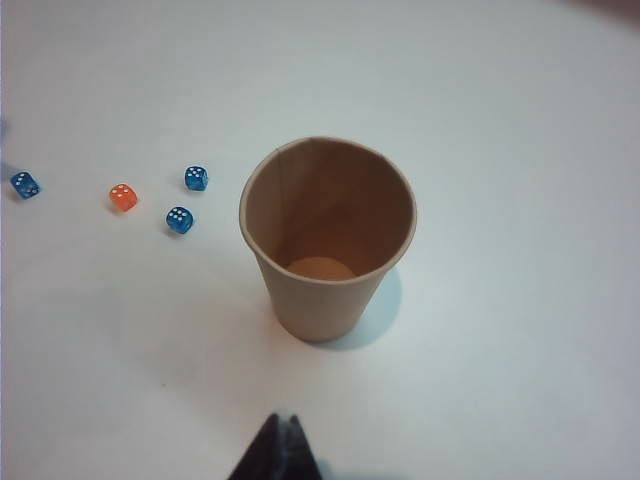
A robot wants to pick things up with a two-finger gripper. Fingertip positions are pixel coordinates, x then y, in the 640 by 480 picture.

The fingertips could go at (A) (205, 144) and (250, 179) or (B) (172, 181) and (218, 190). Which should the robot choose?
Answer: B

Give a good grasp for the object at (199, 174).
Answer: [[169, 188], [222, 176]]

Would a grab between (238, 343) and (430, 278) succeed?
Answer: No

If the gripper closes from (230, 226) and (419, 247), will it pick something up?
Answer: Yes

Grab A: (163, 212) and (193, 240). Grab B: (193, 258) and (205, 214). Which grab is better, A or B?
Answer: A

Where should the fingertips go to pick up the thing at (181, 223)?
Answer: [[171, 245], [189, 203]]

